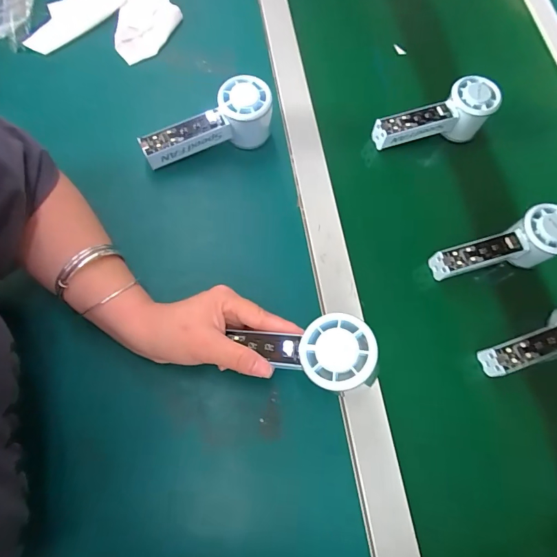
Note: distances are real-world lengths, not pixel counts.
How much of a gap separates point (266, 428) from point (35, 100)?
0.457 meters

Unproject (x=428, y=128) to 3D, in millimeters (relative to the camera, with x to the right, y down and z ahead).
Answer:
(187, -187, 491)

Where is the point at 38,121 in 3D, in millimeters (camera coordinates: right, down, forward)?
(-279, -183, 458)

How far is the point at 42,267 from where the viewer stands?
0.358 meters

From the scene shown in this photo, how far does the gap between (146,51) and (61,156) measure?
18.3cm

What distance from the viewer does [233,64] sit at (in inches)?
20.43

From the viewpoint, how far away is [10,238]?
0.337m

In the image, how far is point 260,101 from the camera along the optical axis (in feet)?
1.389

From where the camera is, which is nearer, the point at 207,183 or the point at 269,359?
the point at 269,359

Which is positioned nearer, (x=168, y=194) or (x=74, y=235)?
(x=74, y=235)

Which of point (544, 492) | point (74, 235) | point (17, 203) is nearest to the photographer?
point (17, 203)

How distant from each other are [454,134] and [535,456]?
39.6cm

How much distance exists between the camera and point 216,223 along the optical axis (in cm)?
44.4

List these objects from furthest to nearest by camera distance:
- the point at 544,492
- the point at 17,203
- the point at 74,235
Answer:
the point at 544,492, the point at 74,235, the point at 17,203

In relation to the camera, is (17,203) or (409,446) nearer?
(17,203)

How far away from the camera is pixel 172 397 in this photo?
37.9 centimetres

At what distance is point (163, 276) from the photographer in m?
0.414

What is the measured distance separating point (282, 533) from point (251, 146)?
40.5 centimetres

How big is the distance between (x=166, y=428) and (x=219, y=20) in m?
0.521

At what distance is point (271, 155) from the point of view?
474 millimetres

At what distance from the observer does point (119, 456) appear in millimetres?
357

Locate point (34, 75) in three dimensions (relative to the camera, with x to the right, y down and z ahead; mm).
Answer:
(-296, -246, 478)

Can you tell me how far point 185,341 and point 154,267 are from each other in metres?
0.133
